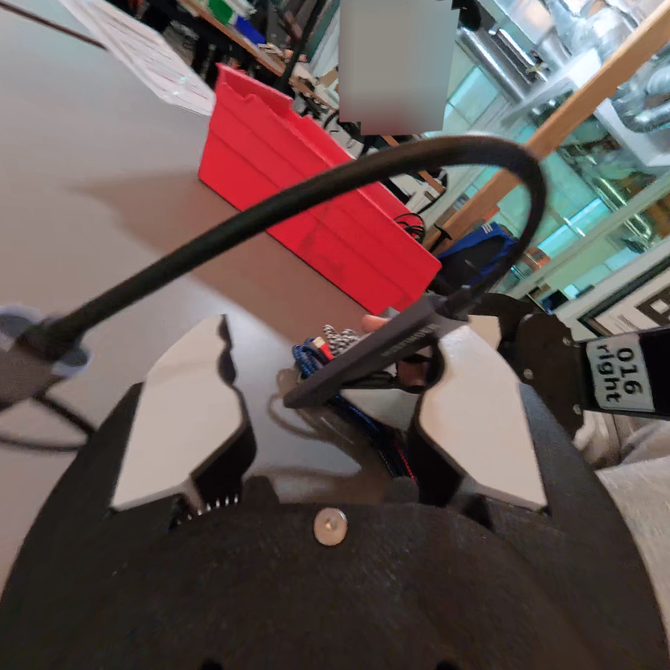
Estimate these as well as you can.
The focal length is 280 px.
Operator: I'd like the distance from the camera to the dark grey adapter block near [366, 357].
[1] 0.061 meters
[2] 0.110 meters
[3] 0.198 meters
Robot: [2] 0.110 meters
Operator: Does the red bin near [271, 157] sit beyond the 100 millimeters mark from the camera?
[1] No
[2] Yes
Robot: [2] Yes
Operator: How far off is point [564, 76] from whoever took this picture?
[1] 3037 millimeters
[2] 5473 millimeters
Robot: [1] 3037 millimeters
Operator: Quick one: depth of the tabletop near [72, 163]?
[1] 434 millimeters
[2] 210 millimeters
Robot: [2] 210 millimeters
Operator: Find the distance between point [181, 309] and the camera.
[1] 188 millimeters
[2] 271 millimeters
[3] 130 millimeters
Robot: [1] 188 millimeters
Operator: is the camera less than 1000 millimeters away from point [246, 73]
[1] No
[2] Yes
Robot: [1] No
